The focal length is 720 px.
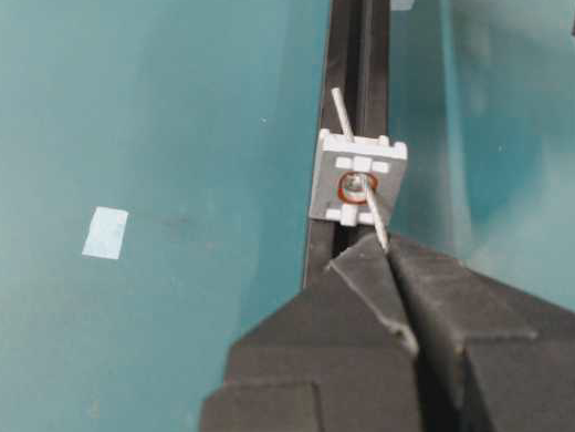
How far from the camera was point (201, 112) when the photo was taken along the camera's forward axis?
0.247 meters

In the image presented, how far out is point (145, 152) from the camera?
23.6 centimetres

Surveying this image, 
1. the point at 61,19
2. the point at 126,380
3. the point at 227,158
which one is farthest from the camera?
the point at 61,19

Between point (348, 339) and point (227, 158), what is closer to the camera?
point (348, 339)

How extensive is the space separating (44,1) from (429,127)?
0.150 metres

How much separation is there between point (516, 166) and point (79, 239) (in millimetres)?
145

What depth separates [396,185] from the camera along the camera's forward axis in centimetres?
17.0

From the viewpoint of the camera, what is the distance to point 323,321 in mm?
95

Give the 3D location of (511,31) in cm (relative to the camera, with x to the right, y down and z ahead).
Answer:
(8.8, -7.3, 28.3)

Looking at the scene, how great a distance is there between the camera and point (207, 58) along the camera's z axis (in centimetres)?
26.2

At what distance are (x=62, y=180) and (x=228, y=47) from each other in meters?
0.080

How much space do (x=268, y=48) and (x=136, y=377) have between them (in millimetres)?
133

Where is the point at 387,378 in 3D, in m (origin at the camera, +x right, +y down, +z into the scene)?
(0.011, 0.017, 0.077)

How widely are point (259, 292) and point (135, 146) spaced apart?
0.219 feet

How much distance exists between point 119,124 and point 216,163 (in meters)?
0.036

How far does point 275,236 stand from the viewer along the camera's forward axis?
221mm

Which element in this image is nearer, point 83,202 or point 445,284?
point 445,284

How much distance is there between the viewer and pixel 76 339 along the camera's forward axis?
0.198 meters

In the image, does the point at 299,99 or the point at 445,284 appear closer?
the point at 445,284

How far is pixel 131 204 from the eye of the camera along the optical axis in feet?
0.736

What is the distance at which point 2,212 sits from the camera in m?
0.220

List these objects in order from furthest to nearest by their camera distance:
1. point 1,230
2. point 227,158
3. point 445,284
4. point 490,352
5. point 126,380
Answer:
point 227,158, point 1,230, point 126,380, point 445,284, point 490,352

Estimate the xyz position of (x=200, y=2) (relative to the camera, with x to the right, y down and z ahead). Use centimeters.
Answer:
(-3.3, -8.1, 27.8)
